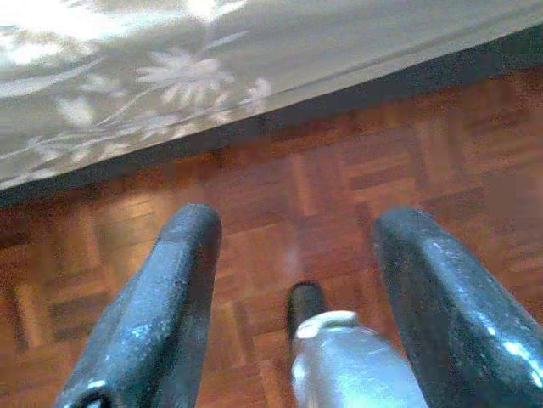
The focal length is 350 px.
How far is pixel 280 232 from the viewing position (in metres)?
0.659

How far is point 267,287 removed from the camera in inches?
25.92

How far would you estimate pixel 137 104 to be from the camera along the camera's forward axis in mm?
371

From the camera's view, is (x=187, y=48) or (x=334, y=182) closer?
(x=187, y=48)

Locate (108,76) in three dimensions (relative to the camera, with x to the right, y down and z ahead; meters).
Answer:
(-0.157, -0.121, 0.323)

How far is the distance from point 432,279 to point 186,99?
35.8 cm

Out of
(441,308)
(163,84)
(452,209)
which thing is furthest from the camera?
(452,209)

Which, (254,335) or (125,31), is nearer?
(125,31)

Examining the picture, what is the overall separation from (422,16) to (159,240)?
374 millimetres

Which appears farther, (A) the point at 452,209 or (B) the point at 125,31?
(A) the point at 452,209

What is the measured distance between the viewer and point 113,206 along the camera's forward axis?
67.6 centimetres

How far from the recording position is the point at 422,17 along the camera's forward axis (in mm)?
341

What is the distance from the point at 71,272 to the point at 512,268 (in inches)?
33.49

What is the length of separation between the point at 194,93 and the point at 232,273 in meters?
0.386

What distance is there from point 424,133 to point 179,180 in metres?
0.483

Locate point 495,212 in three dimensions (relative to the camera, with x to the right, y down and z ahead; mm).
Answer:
(418, 16, 633)

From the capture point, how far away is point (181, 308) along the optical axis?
60 mm

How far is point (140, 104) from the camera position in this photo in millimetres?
372

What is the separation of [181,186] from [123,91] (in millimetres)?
333

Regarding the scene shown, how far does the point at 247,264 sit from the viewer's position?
2.169ft

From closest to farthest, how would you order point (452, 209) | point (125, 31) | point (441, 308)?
point (441, 308), point (125, 31), point (452, 209)

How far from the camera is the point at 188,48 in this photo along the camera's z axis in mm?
310

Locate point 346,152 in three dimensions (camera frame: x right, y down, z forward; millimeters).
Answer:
(142, -99, 657)
